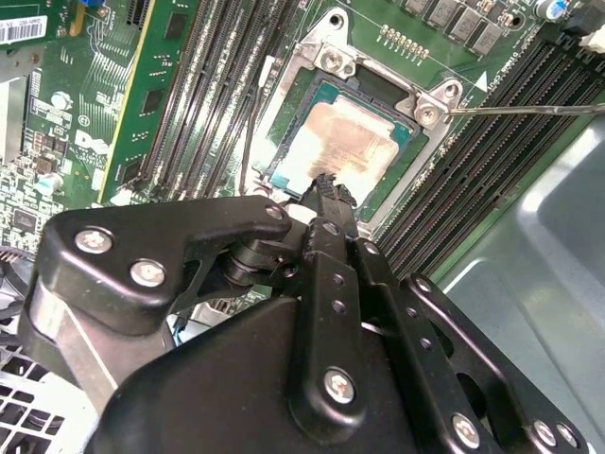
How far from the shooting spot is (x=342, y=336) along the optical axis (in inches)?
2.90

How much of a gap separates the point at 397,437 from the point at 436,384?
0.045ft

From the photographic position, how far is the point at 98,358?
60mm

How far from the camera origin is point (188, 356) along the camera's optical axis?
6.0 centimetres

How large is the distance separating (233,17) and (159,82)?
38 mm

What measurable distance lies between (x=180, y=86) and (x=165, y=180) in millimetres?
46

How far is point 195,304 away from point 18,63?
10.4cm

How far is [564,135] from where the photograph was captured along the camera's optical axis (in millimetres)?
166

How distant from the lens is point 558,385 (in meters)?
0.133

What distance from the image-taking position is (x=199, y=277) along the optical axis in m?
0.097

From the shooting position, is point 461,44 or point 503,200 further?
point 503,200

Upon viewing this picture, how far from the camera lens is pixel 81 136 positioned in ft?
0.572

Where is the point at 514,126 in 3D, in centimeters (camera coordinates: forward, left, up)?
(16.3, -9.4, 4.3)

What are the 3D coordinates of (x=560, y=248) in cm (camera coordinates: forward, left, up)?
(15.7, -11.0, -1.0)

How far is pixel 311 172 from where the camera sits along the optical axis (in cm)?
17.2

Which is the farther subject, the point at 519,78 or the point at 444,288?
the point at 444,288

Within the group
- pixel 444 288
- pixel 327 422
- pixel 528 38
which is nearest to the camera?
pixel 327 422

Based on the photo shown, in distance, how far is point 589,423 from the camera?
0.119m

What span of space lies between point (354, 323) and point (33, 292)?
63mm

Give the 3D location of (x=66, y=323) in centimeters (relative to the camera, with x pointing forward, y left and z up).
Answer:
(6.5, 4.1, -1.7)

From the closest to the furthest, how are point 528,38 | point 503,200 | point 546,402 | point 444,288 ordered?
point 546,402, point 528,38, point 503,200, point 444,288

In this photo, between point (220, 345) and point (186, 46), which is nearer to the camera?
point (220, 345)

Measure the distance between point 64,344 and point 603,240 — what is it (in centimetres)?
17.6
